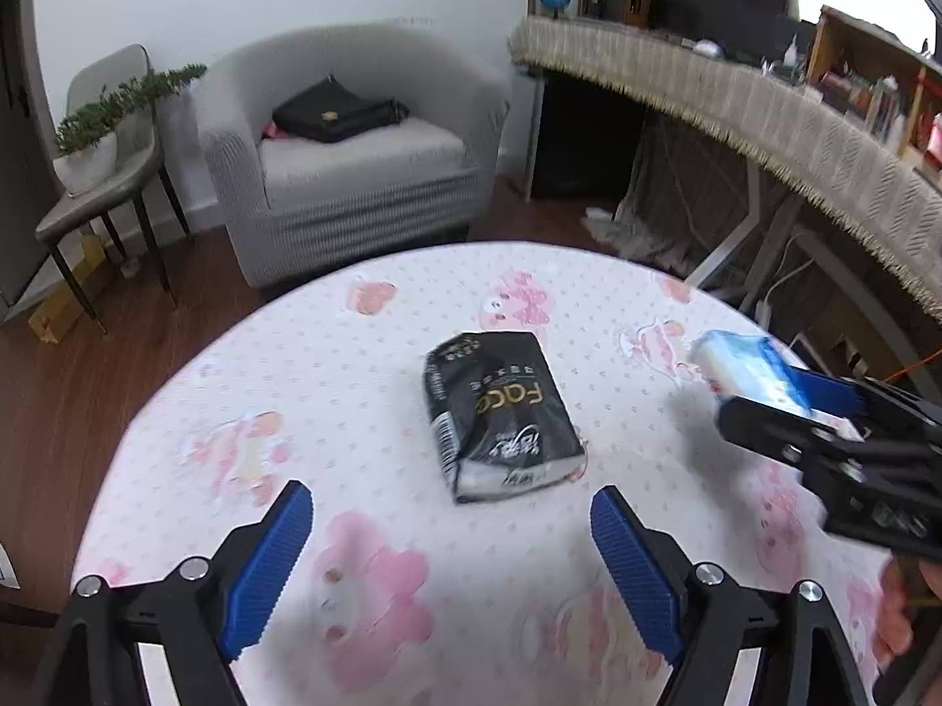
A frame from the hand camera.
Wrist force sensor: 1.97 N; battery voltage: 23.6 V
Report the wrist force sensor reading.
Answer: 1.97 N
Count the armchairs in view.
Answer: One armchair.
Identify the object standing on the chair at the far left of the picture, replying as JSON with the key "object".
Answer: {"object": "potted plant"}
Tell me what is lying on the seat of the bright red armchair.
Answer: The armchair is grey; a black bag.
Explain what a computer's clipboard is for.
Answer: It temporarily holds copied or cut data so that it can be pasted elsewhere.
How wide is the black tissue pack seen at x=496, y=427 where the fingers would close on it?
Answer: 5.6 centimeters
